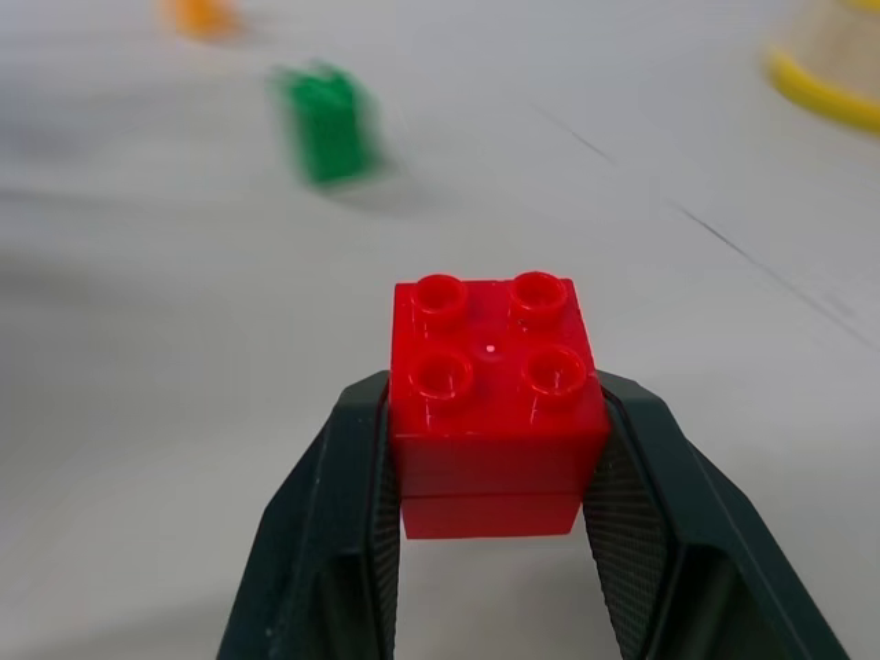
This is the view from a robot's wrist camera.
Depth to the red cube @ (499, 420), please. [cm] ~7.3 cm.
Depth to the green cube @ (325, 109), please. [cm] ~21.2 cm.
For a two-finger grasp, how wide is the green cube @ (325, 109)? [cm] ~3.4 cm.
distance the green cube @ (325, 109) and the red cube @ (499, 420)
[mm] ~178 mm.
